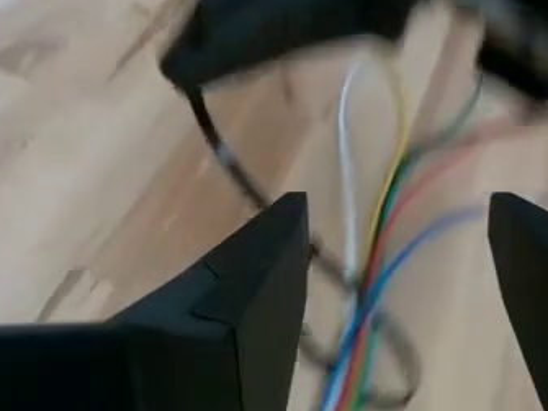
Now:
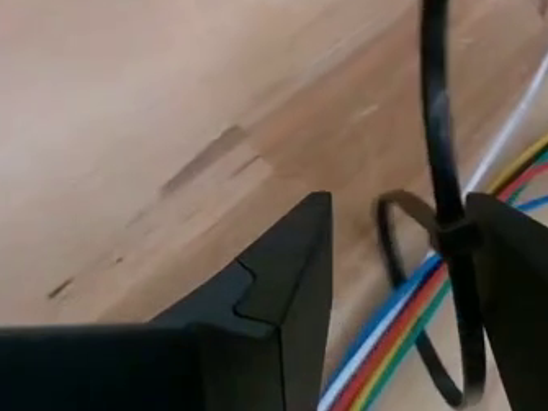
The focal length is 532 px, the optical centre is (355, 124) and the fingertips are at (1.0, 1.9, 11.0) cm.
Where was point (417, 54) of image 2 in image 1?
[205, 158]
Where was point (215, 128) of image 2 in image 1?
[59, 275]
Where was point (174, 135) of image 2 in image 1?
[27, 292]
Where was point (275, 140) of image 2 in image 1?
[109, 264]
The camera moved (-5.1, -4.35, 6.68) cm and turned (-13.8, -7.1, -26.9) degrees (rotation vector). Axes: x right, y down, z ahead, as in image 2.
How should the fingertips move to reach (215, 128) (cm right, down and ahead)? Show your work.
In image 1: (59, 275)
Lens distortion: small
With the camera's turn undone = (59, 275) rotated by (13.8, 7.1, 26.9) degrees = (136, 19)
Shift in y = 19 - 128 = -109 px
Pixels from centre = 19 - 124 = -105 px
Depth = (focal length × move down - pixels from centre × move ahead) / shift = (532 × (-4.35) - (-105) × 6.68) / (-109) = (-2314.2 - (-701.4)) / (-109) = -1612.8 / (-109) = 14.8 cm
Right of the camera = (x - centre x) × depth / focal length = (215 - 355) × 14.8 / 532 = -3.9 cm
Down from the camera = (y - centre y) × depth / focal length = (128 - 124) × 14.8 / 532 = 0.1 cm
From the fingertips = (right, down, depth) - fingertips = (-3.9, 0.1, 14.8) - (1.0, 1.9, 11.0) = (-4.9, -1.8, 3.8) cm
Between the fingers? no
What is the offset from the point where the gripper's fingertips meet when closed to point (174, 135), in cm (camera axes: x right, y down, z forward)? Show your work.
In image 1: (27, 292)
Lens distortion: small
With the camera's turn undone = (27, 292) rotated by (13.8, 7.1, 26.9) degrees = (105, 20)
Shift in y = 20 - 135 = -115 px
Pixels from centre = 20 - 124 = -104 px
Depth = (focal length × move down - pixels from centre × move ahead) / shift = (532 × (-4.35) - (-104) × 6.68) / (-115) = (-2314.2 - (-694.72)) / (-115) = -1619.48 / (-115) = 14.1 cm
Right of the camera = (x - centre x) × depth / focal length = (174 - 355) × 14.1 / 532 = -4.8 cm
Down from the camera = (y - centre y) × depth / focal length = (135 - 124) × 14.1 / 532 = 0.3 cm
From the fingertips = (right, down, depth) - fingertips = (-4.8, 0.3, 14.1) - (1.0, 1.9, 11.0) = (-5.8, -1.6, 3.1) cm
Between the fingers? no
